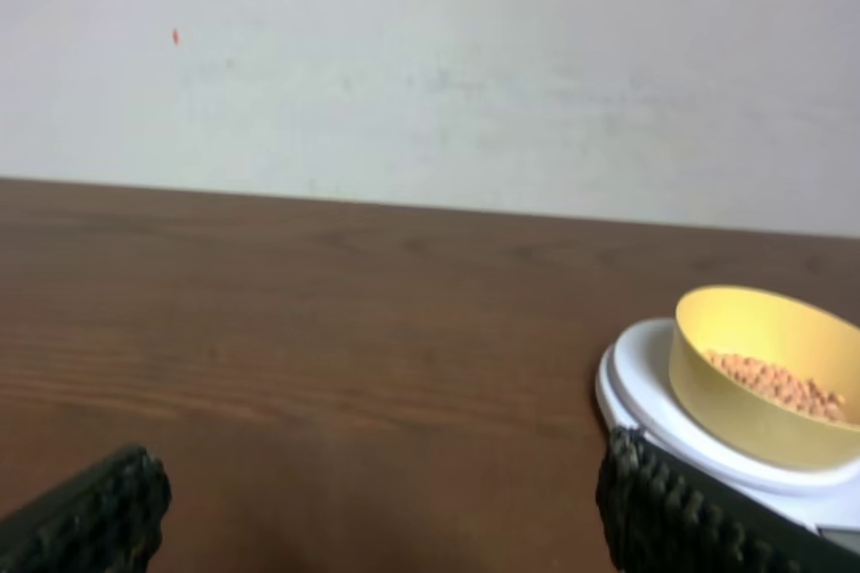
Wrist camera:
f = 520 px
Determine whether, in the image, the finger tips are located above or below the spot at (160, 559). above
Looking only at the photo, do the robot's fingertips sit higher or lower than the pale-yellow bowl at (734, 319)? lower
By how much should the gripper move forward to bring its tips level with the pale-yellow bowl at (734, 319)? 21.8 centimeters
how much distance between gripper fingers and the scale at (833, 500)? 30.3 centimeters
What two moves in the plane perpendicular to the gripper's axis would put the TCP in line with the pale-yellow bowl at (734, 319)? 22.7 centimeters right; 9.2 centimeters down
